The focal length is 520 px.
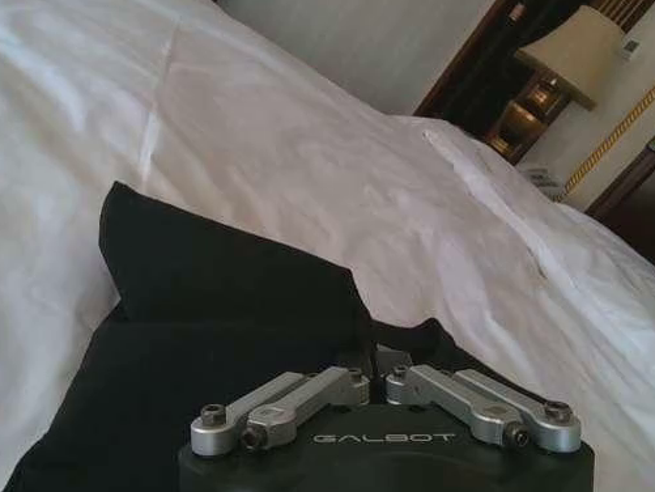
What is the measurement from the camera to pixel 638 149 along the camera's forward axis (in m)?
2.086

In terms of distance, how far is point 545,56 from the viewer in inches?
85.77

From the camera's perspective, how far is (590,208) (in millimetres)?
2112

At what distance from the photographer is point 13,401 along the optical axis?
23.3 cm

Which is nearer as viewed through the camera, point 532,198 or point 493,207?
point 493,207

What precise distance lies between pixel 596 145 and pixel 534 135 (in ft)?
0.906

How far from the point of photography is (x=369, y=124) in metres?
1.181

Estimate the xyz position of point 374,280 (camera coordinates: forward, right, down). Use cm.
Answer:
(54.2, 5.0, 3.6)

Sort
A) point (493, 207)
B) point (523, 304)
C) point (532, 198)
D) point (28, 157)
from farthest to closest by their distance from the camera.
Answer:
point (532, 198) → point (493, 207) → point (523, 304) → point (28, 157)

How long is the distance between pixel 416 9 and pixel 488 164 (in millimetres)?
2137

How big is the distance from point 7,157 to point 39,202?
0.178 ft

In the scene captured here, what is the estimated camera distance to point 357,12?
320.3 centimetres

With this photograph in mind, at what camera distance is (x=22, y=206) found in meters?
0.331

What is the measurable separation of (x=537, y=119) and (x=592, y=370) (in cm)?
187.6

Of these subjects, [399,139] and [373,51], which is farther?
[373,51]

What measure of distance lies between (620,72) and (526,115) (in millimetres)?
468

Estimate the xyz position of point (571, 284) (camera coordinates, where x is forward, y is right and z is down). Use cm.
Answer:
(98.4, 47.5, 7.5)

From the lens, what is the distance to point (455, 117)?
141.05 inches

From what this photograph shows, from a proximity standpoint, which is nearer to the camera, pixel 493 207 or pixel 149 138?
pixel 149 138

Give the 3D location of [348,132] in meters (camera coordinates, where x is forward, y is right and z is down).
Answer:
(0.949, 0.040, -0.209)

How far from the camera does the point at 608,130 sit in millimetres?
2239

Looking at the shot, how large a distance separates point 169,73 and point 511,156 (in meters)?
2.128

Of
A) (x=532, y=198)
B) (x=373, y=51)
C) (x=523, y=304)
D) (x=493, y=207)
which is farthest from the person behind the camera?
(x=373, y=51)
